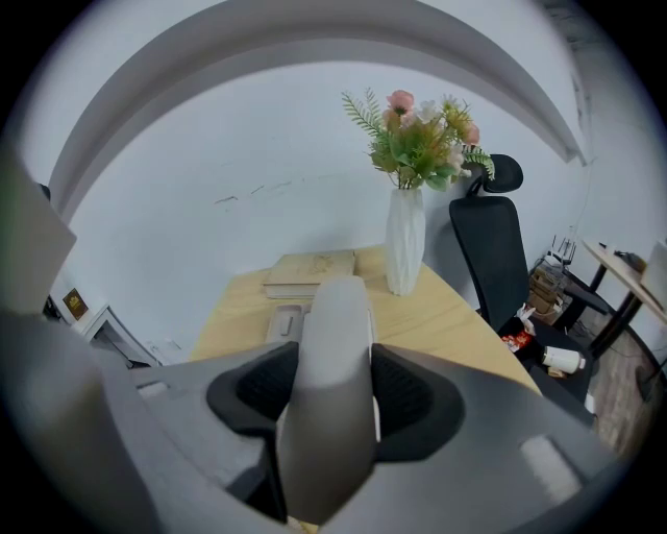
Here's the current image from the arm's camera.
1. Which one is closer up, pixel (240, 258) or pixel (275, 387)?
pixel (275, 387)
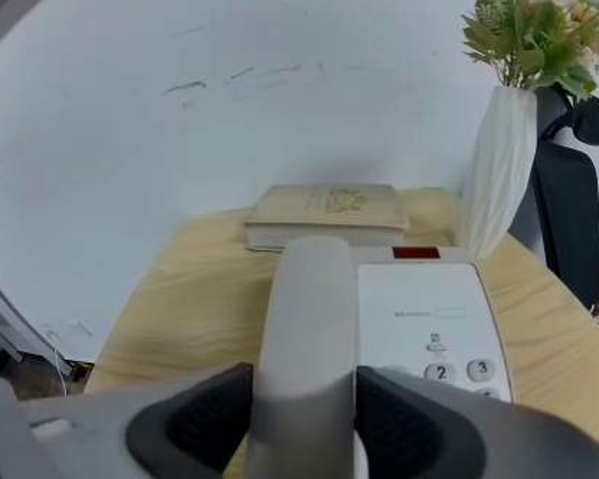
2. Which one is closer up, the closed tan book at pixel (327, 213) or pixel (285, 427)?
pixel (285, 427)
